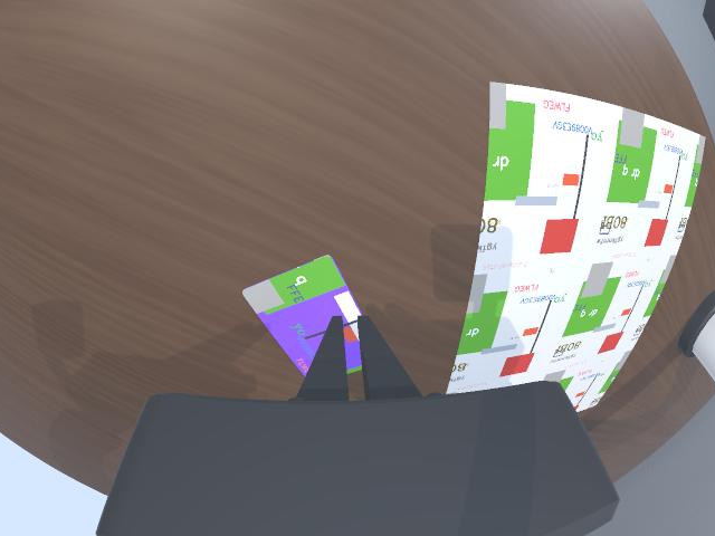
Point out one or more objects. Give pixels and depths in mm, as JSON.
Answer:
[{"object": "card", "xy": [307, 310], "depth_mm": 176}]

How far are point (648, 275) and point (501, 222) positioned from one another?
0.17 m

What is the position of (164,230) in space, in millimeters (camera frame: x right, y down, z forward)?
(-98, -19, 145)

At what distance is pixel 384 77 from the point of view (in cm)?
11.8

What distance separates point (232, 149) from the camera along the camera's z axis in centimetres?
12.8

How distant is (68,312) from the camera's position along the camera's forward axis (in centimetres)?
16.7

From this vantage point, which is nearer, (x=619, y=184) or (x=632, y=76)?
(x=632, y=76)

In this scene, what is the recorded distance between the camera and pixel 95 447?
11.17 inches

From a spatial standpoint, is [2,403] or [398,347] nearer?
[398,347]

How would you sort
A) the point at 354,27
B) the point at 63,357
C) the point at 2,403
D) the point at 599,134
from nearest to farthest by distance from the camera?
the point at 354,27 < the point at 599,134 < the point at 63,357 < the point at 2,403

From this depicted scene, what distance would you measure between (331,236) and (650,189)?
0.703ft

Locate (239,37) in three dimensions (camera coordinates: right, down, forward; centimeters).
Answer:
(-4.6, -9.5, 10.3)

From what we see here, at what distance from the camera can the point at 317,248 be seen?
0.16 m

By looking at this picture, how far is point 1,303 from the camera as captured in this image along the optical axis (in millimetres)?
158

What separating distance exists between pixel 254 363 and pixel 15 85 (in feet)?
0.78

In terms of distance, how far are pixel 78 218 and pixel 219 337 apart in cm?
11.4

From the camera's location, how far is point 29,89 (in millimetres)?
90

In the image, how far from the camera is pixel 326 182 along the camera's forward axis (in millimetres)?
141
